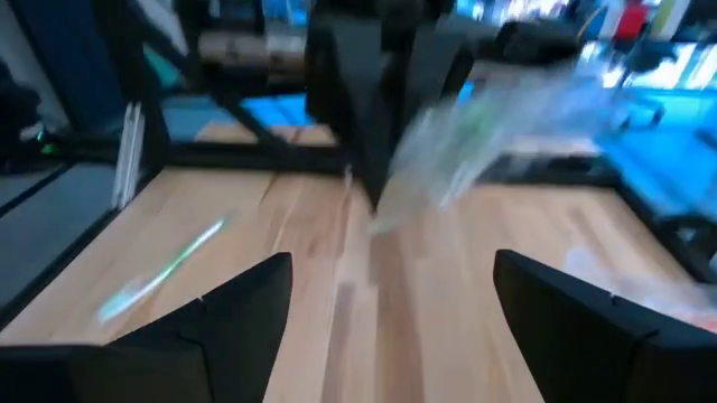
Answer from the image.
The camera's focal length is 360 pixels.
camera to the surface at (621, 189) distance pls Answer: 55.5 centimeters
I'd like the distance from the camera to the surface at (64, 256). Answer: 42.4 centimeters
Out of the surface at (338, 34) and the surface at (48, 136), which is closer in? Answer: The surface at (338, 34)
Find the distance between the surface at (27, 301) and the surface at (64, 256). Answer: 6.5 centimeters
